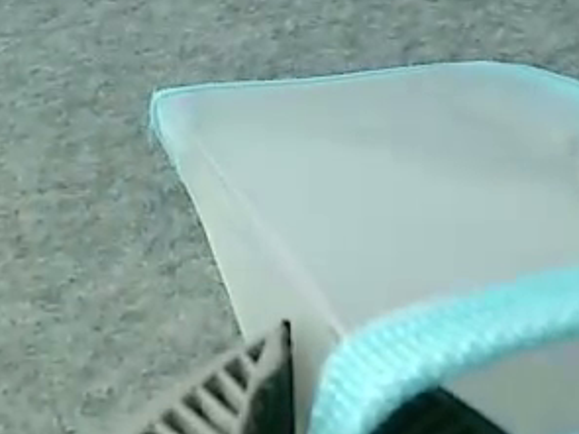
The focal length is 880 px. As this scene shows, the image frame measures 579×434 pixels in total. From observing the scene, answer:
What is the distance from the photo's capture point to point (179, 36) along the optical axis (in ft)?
1.227

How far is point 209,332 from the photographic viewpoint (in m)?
0.263

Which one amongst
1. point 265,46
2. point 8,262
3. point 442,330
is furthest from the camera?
point 265,46

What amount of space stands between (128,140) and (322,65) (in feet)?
0.258

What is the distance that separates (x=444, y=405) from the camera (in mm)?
109

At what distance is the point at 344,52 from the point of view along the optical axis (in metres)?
0.348

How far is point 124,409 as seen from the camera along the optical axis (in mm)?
249

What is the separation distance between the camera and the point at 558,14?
0.343m

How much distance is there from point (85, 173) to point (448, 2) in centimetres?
16.0

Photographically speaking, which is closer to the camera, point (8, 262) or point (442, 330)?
point (442, 330)

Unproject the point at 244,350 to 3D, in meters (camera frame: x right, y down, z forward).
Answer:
(-0.006, 0.019, 0.127)

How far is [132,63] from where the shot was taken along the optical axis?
36.5cm

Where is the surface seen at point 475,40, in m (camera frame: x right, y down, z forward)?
(0.073, -0.069, 0.340)

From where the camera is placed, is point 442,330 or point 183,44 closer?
point 442,330

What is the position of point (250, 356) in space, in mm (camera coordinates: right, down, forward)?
(-5, 20, 127)

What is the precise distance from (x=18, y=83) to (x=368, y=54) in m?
0.141

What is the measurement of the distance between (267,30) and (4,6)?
127 millimetres

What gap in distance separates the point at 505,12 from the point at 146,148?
152mm

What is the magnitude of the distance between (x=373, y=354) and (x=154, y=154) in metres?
0.228

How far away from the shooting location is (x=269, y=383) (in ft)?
0.387

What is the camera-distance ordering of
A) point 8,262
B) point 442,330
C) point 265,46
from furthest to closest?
point 265,46 → point 8,262 → point 442,330

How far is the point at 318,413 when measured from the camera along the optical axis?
110 mm
